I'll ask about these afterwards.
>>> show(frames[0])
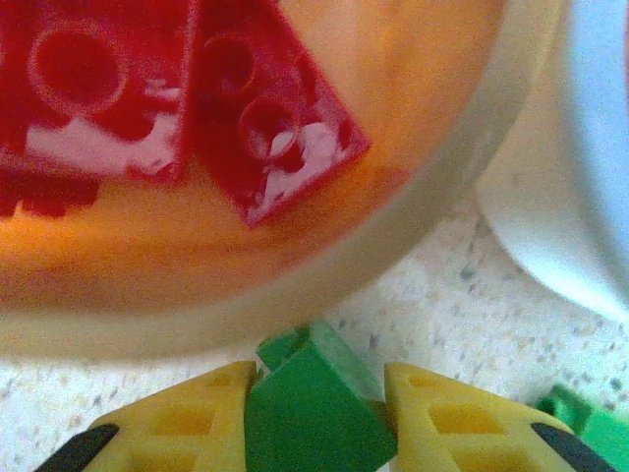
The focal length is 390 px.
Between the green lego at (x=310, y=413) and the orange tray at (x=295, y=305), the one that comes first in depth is the orange tray.
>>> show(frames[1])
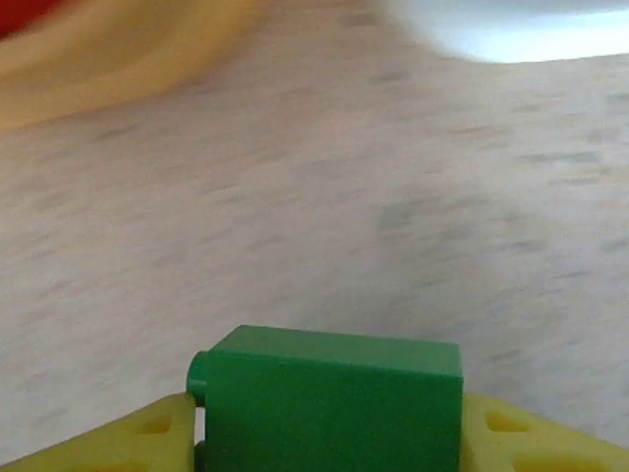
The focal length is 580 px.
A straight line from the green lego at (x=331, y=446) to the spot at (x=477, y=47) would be 10.3 cm long.
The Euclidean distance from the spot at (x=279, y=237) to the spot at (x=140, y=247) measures 4.0 cm.
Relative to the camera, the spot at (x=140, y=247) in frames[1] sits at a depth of 16.0 cm.
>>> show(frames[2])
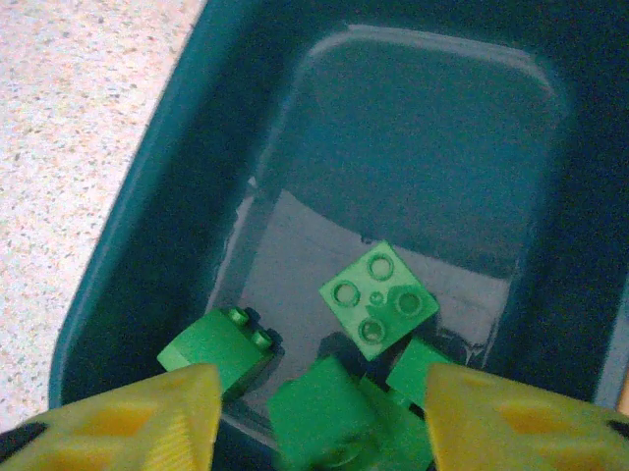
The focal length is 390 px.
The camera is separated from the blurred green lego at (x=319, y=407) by 12.6 cm.
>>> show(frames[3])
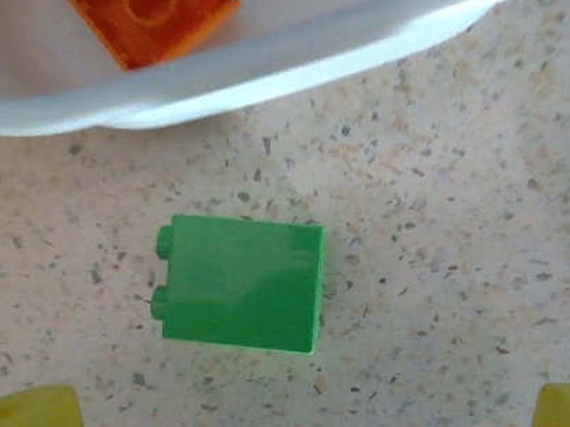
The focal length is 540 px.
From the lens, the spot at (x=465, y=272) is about 14.4 cm away.
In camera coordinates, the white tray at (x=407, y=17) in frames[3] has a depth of 8.5 cm.
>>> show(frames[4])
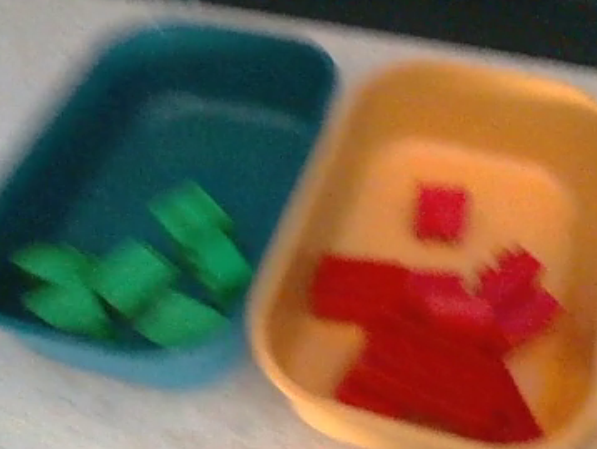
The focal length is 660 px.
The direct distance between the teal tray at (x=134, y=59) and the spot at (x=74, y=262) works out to 15.4 cm.
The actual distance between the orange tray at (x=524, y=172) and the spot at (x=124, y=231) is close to 26.2 cm.
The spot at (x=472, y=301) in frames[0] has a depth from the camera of 10.5 cm.
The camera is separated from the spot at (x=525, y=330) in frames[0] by 10.5 cm.
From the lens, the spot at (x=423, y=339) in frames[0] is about 10.6 cm away.
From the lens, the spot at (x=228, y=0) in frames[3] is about 12.9 cm away.
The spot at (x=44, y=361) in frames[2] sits 21.1 cm from the camera.
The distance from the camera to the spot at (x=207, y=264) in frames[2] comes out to 19.0 cm.
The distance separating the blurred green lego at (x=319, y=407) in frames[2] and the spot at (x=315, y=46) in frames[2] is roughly 17.3 cm.
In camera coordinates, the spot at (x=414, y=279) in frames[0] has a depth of 10.6 cm.
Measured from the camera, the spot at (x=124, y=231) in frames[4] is 42.1 cm away.
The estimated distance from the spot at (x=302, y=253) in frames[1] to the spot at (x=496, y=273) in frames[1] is 4.9 cm.
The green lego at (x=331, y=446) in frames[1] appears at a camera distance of 8.4 cm.
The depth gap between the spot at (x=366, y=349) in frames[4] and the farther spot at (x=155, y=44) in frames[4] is 13.6 cm.
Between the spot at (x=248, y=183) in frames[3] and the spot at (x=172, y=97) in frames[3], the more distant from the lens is the spot at (x=248, y=183) in frames[3].
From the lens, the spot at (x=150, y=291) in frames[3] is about 15.3 cm away.
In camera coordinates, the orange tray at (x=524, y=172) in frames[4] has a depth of 42.8 cm.
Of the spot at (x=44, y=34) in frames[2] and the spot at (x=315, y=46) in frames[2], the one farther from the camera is the spot at (x=44, y=34) in frames[2].
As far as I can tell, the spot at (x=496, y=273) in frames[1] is 14.2 cm from the camera.
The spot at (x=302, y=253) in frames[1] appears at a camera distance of 15.1 cm.
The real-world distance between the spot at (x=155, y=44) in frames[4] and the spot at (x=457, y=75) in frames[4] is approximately 20.2 cm.
